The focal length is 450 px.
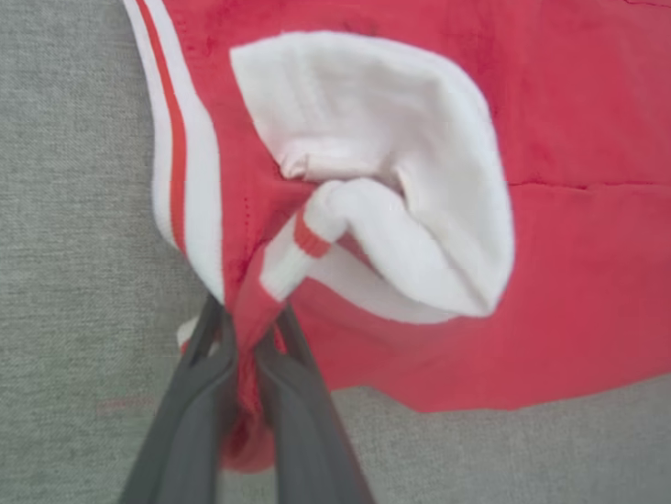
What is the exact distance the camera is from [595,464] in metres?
0.22

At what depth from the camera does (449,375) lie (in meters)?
0.18

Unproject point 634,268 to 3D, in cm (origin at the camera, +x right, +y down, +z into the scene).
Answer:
(13.9, 0.8, 22.8)

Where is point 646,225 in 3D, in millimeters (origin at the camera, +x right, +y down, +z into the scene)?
(148, -13, 236)

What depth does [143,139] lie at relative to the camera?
0.515 ft

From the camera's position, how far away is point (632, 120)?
27.2 cm

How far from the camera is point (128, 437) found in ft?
0.44

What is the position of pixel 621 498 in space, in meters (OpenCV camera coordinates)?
(0.133, 0.115, 0.223)

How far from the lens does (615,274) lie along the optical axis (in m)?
0.22

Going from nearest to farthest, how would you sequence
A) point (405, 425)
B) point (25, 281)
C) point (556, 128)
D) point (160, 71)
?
point (25, 281), point (160, 71), point (405, 425), point (556, 128)

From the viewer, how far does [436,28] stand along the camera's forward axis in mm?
223

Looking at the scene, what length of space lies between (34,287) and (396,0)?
0.20 metres

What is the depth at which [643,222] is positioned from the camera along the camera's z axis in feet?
0.77

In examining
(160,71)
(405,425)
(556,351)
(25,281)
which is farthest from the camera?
(556,351)

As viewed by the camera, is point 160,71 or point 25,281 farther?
point 160,71

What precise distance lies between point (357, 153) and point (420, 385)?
0.10 meters

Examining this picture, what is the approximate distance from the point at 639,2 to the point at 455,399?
291 mm

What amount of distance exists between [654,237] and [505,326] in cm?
10.0

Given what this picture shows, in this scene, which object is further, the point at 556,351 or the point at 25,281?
the point at 556,351

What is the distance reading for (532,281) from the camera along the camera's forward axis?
203mm

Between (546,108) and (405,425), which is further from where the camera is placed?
(546,108)

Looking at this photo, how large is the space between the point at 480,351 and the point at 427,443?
0.04 m

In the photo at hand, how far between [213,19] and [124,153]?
62mm
